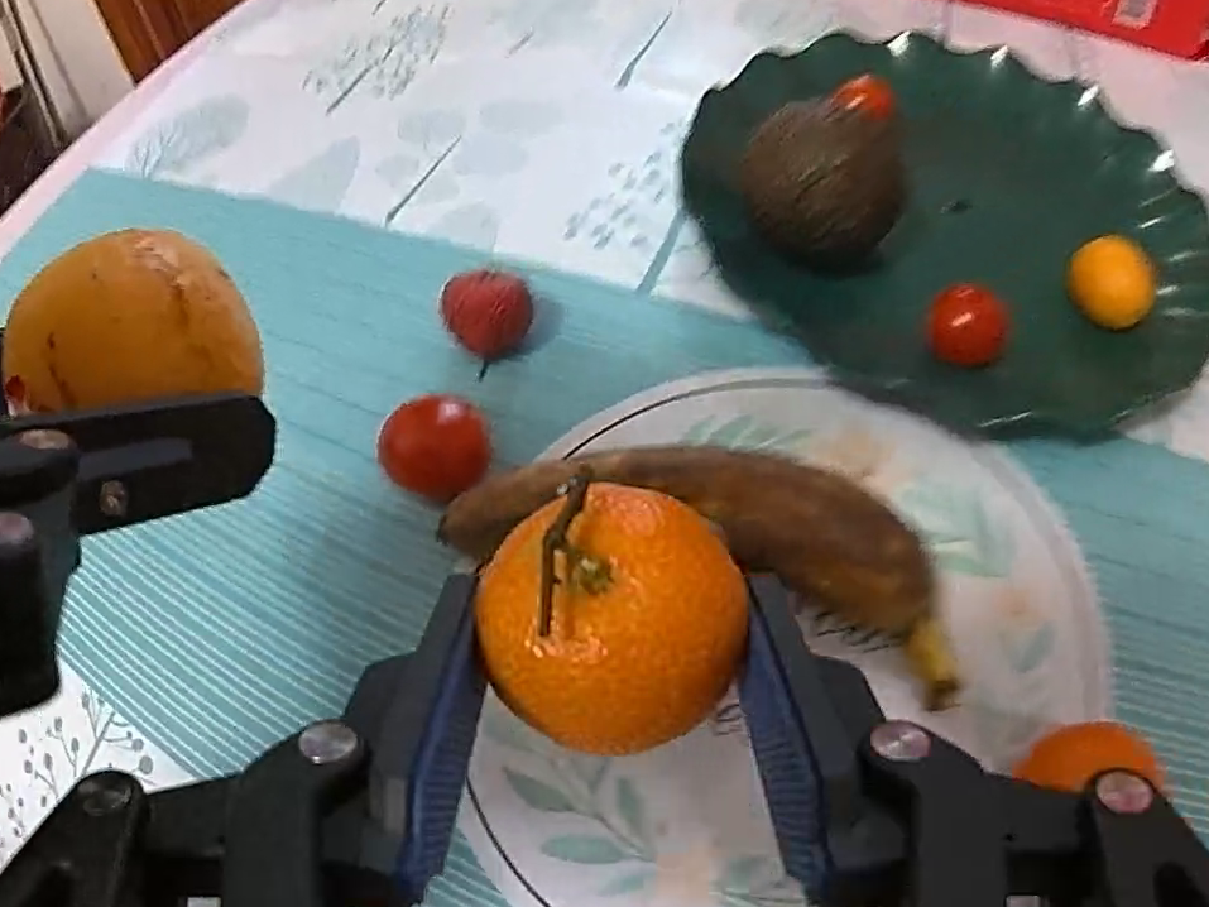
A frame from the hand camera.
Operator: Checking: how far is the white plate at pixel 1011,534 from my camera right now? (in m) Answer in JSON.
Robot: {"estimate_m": 0.223}
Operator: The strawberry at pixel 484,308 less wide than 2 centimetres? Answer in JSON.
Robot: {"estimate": false}
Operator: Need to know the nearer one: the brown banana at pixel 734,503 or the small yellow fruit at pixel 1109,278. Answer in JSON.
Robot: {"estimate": "brown banana"}
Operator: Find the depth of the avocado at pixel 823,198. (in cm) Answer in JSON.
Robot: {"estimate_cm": 25.1}
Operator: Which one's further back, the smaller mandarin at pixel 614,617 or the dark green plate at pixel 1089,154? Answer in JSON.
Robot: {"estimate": "dark green plate"}
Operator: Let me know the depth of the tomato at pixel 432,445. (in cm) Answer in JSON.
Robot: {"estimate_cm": 23.7}
